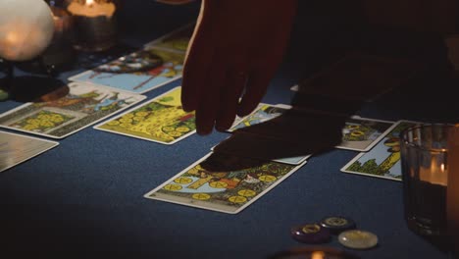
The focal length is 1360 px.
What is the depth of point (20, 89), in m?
1.247
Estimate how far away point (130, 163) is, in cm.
105.8
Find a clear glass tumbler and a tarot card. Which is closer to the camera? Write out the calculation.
Clear glass tumbler: pixel (426, 178), depth ≈ 90.8 cm
Tarot card: pixel (223, 182), depth ≈ 101.4 cm
Comparison: 90.8 < 101.4
Closer: clear glass tumbler
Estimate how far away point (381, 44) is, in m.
1.329
